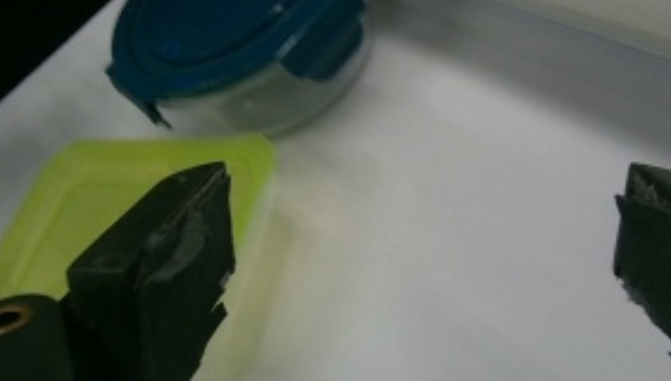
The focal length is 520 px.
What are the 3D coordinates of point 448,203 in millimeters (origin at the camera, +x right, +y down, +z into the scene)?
(51, 6, 232)

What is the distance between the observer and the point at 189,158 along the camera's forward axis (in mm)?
247

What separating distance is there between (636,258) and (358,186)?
0.578 feet

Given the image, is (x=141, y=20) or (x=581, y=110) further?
(x=141, y=20)

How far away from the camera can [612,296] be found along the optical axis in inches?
7.26

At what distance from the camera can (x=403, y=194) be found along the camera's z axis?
244 millimetres

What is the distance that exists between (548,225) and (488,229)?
24 mm

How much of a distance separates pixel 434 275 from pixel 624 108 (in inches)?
4.35

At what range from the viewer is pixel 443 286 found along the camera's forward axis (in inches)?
8.47

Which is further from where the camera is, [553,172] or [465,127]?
[465,127]

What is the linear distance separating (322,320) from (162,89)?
0.433 ft

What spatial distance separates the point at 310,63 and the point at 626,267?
6.79 inches

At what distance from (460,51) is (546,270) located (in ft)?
0.420

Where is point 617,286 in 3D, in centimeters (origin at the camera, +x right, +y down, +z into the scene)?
(10.5, 3.6, 18.5)

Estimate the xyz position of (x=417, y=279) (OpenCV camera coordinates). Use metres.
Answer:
(0.036, 0.038, 0.222)

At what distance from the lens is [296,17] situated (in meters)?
0.231

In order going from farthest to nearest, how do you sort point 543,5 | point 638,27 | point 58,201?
point 58,201 > point 543,5 > point 638,27

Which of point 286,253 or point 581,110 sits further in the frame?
point 286,253

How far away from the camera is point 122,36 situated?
0.290m

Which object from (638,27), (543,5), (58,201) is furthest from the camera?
(58,201)

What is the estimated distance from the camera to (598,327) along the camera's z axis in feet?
0.598

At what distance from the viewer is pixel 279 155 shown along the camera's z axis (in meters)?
0.290

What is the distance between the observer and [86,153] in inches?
11.13
